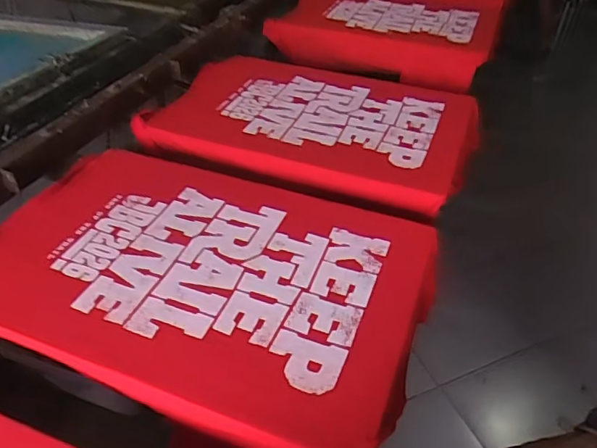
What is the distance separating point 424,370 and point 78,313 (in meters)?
1.195

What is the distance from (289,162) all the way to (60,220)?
381 millimetres

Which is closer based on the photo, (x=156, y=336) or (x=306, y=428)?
(x=306, y=428)

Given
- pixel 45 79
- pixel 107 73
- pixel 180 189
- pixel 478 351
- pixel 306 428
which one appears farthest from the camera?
pixel 478 351

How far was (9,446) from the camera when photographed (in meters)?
0.501

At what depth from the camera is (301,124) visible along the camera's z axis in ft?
3.251

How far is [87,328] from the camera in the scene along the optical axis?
618 mm

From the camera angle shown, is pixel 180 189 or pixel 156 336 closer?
pixel 156 336

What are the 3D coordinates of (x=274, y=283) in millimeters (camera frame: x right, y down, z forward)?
(-32, 80, 676)

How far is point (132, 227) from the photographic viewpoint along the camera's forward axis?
75.6 cm

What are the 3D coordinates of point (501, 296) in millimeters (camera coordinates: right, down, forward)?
(718, 257, 1784)

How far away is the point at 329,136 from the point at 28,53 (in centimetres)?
75.7

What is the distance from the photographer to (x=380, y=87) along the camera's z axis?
1.118 metres

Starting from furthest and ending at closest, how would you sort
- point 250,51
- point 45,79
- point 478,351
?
point 478,351 → point 250,51 → point 45,79

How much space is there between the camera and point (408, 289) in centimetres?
66.0

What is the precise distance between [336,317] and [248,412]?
0.539ft

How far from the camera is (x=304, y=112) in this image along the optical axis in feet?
3.351

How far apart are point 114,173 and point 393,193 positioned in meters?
0.474

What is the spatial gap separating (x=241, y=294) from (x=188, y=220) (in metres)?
0.174

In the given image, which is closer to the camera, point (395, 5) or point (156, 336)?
point (156, 336)

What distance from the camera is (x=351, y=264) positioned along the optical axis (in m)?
0.705

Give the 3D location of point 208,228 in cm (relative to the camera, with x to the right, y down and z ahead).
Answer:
(-13.5, 0.7, 75.5)

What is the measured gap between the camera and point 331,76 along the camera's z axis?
114.5 centimetres
